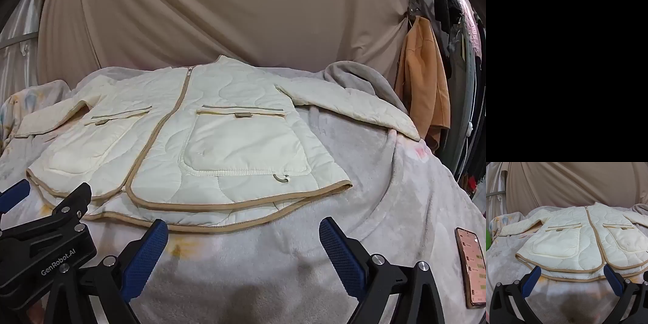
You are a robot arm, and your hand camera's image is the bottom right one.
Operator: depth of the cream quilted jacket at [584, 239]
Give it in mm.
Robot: 217 mm.
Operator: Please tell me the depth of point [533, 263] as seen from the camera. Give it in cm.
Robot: 16.7 cm.
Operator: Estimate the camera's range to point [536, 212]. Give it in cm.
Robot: 50.2 cm.
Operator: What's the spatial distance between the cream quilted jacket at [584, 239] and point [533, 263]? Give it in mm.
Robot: 151 mm.
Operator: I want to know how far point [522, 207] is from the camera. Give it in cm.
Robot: 64.5 cm.
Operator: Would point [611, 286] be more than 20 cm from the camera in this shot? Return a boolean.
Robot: False
